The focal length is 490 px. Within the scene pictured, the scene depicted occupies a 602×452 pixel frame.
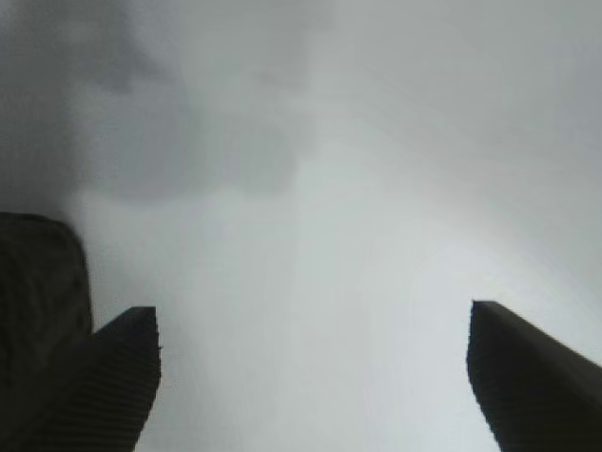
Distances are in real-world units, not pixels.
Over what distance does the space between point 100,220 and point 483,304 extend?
0.806 feet

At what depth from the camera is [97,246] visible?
299mm

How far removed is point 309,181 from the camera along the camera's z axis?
288mm

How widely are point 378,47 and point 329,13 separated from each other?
34mm

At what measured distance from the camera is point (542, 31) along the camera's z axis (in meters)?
0.275

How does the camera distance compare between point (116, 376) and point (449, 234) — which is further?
point (449, 234)

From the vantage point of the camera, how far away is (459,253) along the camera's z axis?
11.24 inches

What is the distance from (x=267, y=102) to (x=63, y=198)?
135mm

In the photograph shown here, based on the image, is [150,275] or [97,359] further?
[150,275]

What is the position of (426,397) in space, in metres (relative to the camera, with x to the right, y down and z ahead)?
(0.075, 0.102, 0.295)

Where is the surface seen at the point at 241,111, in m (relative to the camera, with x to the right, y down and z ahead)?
(-0.035, -0.067, 0.286)

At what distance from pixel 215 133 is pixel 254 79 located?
0.039 meters

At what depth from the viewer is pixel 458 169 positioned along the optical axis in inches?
11.09

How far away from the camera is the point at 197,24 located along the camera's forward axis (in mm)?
281

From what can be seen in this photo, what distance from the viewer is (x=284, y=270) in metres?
0.294

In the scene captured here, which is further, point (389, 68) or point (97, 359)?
point (389, 68)

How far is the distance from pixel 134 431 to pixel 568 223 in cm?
26.0

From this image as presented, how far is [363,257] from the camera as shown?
289 mm

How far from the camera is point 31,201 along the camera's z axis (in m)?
0.295

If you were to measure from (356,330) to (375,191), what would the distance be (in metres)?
0.084

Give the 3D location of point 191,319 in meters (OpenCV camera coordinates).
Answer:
(-0.067, 0.057, 0.300)
